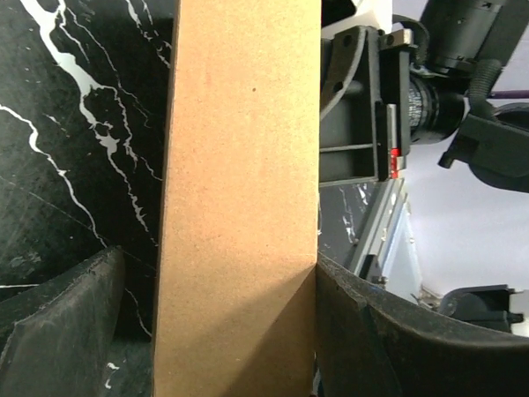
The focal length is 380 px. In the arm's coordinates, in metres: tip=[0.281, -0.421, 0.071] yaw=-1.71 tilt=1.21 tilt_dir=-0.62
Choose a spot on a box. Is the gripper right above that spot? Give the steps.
Box: pixel (238, 247)
Where the gripper would land: (122, 254)
Offset right in the image ≈ -0.023 m, after correcting for the viewing angle (in raw pixels, the point is right of the landing spot)
Offset up in the image ≈ 0.003 m
Image right, in the arm's axes = (cos(yaw), sin(yaw)) = (cos(-1.71), sin(-1.71)) = (-0.139, -0.990)
Image up, in the arm's axes = (-sin(yaw), cos(yaw)) = (0.990, -0.139)
Move = offset right × image right + offset up × image up = -0.023 × (-0.139, -0.990) + 0.003 × (0.990, -0.139) = (0.006, 0.022) m
Goal = tip + move = (0.281, -0.421) + (0.006, 0.022) = (0.287, -0.399) m
Distance to move = √(0.006² + 0.022²) = 0.023 m
Lined up (within 0.02 m)? 0.023 ≥ 0.02, so no
